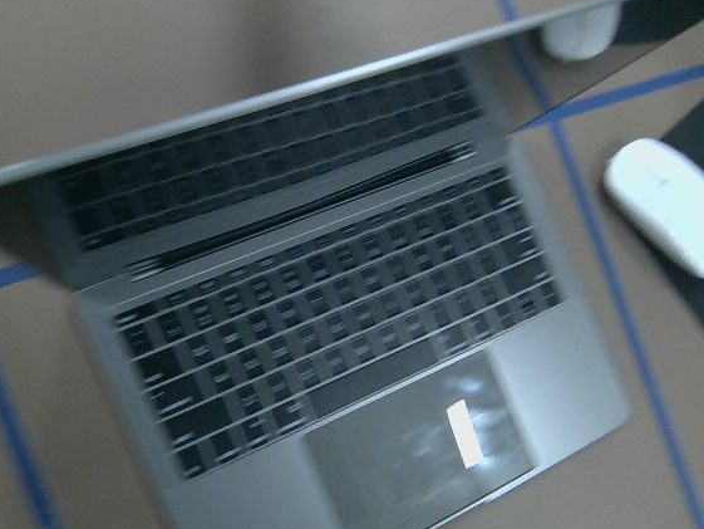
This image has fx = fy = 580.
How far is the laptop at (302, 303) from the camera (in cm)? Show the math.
Physical size ≈ 30.7 cm
Endpoints: (117, 405), (533, 178)
Apparent size = √((533 - 117)² + (405 - 178)²) = 474 px
Depth = focal length · physical size / apparent size = 580 · 30.7 / 474 = 37.6 cm
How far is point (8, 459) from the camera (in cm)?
31.2
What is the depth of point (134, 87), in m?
0.35
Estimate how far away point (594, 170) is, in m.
0.42
